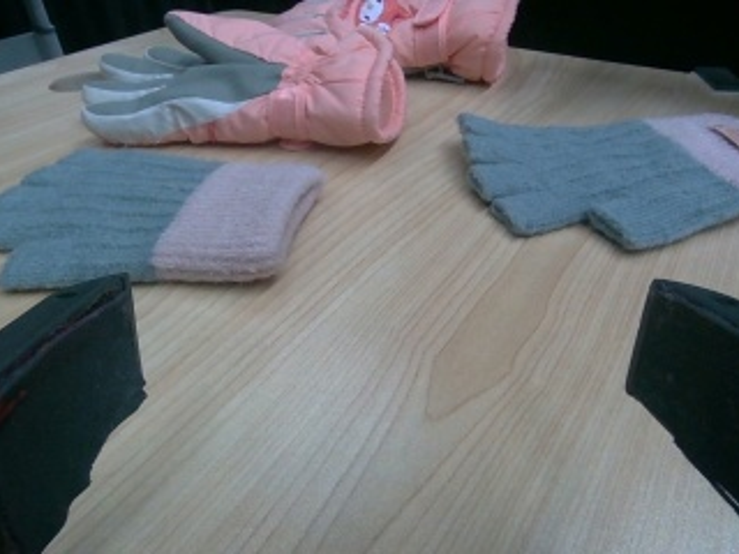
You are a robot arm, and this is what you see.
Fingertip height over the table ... 5.0 centimetres
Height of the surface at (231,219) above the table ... 1.6 centimetres
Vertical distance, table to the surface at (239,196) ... 1.6 centimetres
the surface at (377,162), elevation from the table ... 0.0 centimetres
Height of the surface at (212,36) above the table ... 4.9 centimetres
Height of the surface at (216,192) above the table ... 1.6 centimetres
